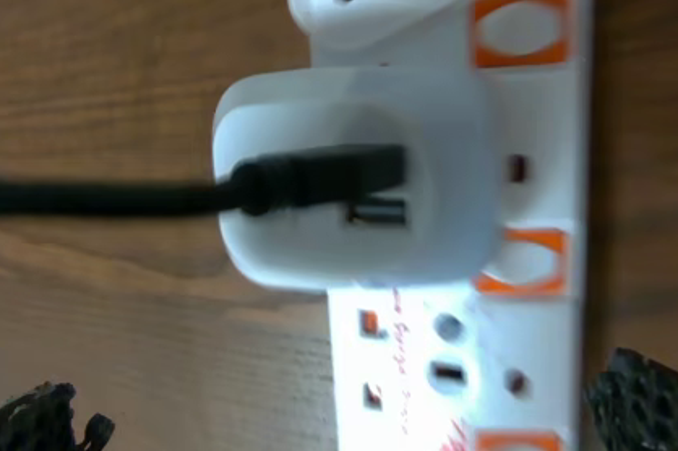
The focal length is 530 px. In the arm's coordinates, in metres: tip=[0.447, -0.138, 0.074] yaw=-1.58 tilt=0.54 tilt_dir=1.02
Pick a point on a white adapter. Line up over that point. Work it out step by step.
White adapter: at (321, 247)
Going straight down, the gripper lands at: (404, 323)
Offset right in the picture ≈ -0.008 m
Offset up in the picture ≈ 0.027 m
Picture right, in the arm's axes = (cos(yaw), sin(yaw)) = (cos(-1.58), sin(-1.58)) = (-0.009, -1.000)
Picture up, in the arm's axes = (-sin(yaw), cos(yaw)) = (1.000, -0.009)
Move = offset right × picture right + offset up × picture up = -0.008 × (-0.009, -1.000) + 0.027 × (1.000, -0.009) = (0.027, 0.008) m
Target = tip + move = (0.447, -0.138) + (0.027, 0.008) = (0.474, -0.130) m
Length of the move = √(0.027² + 0.008²) = 0.028 m
Lined up before moving (within 0.02 m)? 0.028 ≥ 0.02, so no
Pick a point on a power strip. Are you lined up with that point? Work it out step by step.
Power strip: at (461, 2)
Going straight down, the gripper lands at: (404, 323)
Offset right in the picture ≈ 0.013 m
Offset up in the picture ≈ 0.079 m
Picture right, in the arm's axes = (cos(yaw), sin(yaw)) = (cos(-1.58), sin(-1.58)) = (-0.009, -1.000)
Picture up, in the arm's axes = (-sin(yaw), cos(yaw)) = (1.000, -0.009)
Move = offset right × picture right + offset up × picture up = 0.013 × (-0.009, -1.000) + 0.079 × (1.000, -0.009) = (0.079, -0.014) m
Target = tip + move = (0.447, -0.138) + (0.079, -0.014) = (0.526, -0.152) m
Length of the move = √(0.079² + (-0.014)²) = 0.080 m
Lined up (within 0.02 m)? 0.080 ≥ 0.02, so no
